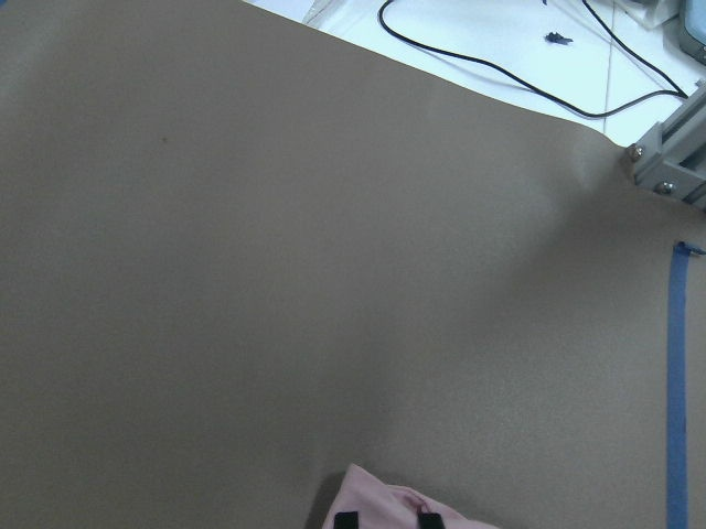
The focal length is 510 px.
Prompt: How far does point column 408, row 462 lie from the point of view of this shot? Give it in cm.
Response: 20.8

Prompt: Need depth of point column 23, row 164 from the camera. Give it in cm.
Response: 23.7

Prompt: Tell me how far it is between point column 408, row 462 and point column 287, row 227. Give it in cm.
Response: 11.9

